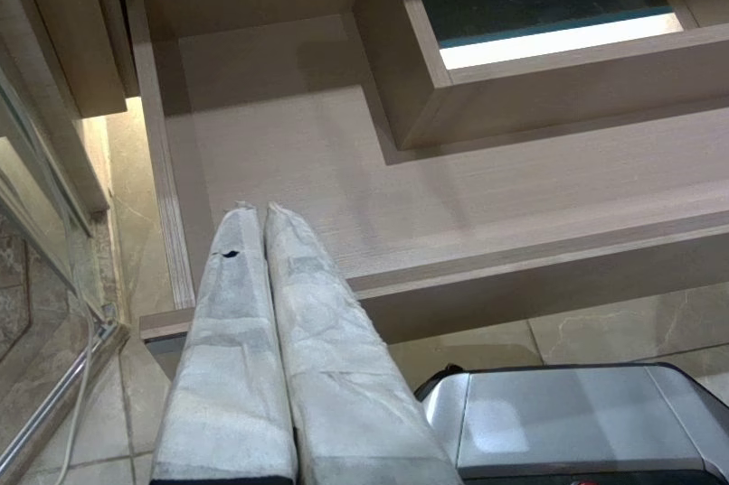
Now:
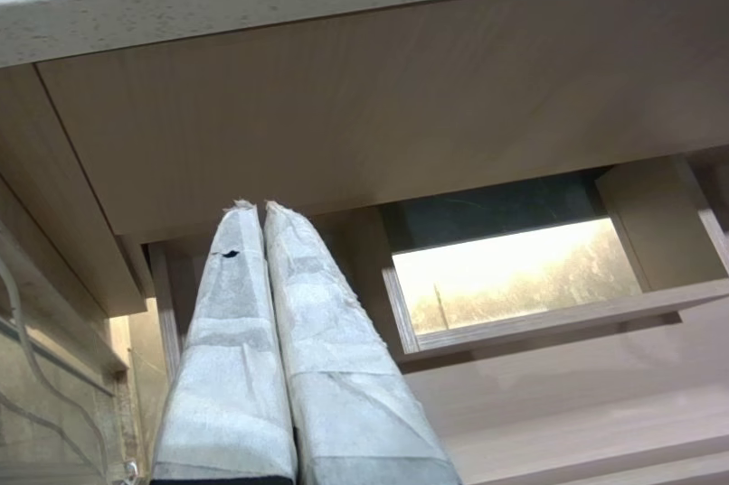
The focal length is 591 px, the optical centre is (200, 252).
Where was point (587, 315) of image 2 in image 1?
[655, 53]
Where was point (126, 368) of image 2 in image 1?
[106, 207]
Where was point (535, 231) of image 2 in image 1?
[577, 23]
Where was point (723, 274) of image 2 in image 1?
out of view
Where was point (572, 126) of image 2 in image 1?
out of view
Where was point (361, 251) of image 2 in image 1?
[377, 8]
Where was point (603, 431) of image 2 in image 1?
[671, 219]
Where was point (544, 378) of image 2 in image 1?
[596, 164]
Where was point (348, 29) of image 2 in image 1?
out of view
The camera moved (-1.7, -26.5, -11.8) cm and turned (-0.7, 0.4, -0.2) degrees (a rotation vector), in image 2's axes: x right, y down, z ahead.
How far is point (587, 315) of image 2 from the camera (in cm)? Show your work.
Match in image 1: (655, 53)
Lens distortion: too large to triangulate
Depth ≈ 66.3 cm
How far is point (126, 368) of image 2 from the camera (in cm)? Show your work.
Match in image 1: (106, 207)
Lens distortion: small
Without the rotation = (106, 207) rotated by (0.7, -0.4, 0.2) degrees = (102, 199)
Disparity in y = 199 - 368 = -169 px
Pixels from centre = 199 - 252 = -53 px
Depth = (focal length * move down - pixels from centre * move ahead) / disparity = (591 * (-26.5) - (-53) * (-11.8)) / (-169) = (-15661.5 - 625.4) / (-169) = -16286.9 / (-169) = 96.4 cm
